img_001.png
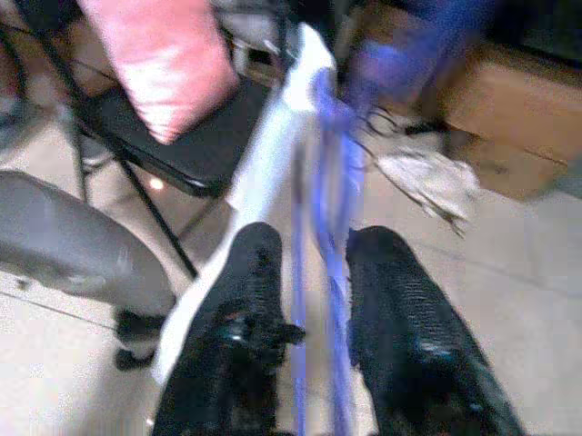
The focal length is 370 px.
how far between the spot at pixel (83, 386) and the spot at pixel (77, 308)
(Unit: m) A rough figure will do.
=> ~0.19m
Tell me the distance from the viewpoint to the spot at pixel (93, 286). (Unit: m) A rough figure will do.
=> ~0.41m
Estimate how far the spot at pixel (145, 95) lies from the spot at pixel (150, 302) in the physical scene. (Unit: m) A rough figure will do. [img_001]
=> ~0.42m
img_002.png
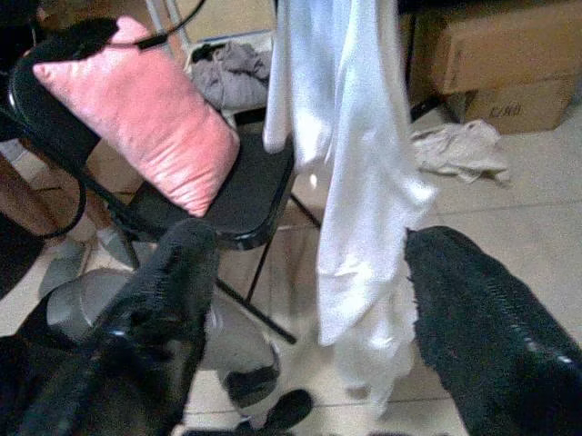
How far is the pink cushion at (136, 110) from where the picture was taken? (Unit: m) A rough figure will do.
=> ~0.73m
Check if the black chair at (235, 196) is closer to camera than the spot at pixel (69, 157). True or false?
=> False
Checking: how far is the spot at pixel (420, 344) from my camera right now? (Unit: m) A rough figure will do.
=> ~0.10m
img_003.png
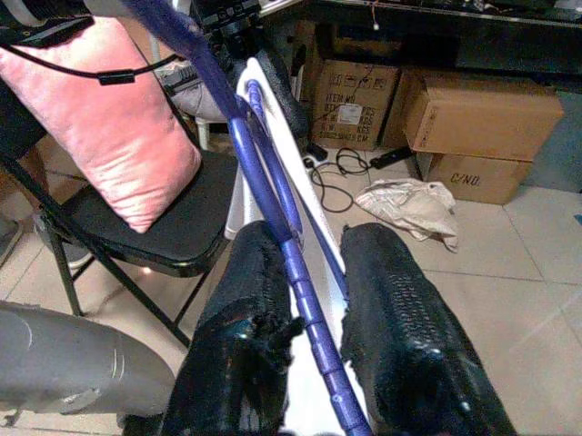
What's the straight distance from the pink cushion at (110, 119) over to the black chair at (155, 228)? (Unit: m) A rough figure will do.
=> ~0.24m
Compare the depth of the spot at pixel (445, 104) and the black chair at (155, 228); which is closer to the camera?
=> The black chair at (155, 228)
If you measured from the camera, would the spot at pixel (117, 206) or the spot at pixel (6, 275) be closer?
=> The spot at pixel (117, 206)
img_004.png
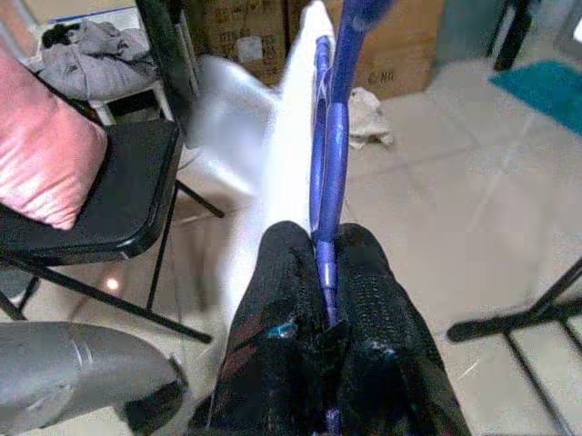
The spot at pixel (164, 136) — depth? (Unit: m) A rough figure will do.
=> ~0.86m
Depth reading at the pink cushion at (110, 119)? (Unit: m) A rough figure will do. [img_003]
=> ~0.71m
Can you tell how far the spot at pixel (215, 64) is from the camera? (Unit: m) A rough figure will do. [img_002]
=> ~1.42m
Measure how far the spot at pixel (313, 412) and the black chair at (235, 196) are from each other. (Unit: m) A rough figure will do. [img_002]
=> ~0.52m
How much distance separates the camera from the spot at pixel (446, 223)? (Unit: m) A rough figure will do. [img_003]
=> ~1.18m
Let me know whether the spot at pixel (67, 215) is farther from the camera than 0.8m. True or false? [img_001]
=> False
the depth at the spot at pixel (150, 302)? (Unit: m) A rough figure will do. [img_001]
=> ~0.53m
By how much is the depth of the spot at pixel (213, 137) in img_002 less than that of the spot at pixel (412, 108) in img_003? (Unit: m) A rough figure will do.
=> 0.49m
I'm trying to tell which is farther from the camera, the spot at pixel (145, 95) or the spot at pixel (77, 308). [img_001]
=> The spot at pixel (77, 308)
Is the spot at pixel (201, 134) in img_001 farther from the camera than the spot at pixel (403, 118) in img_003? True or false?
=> False
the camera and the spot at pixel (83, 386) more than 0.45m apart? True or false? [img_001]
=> True
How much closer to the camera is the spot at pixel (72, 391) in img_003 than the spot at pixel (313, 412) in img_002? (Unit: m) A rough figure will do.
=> 0.46m
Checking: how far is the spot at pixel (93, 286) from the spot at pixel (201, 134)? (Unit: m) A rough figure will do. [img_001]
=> ~0.47m
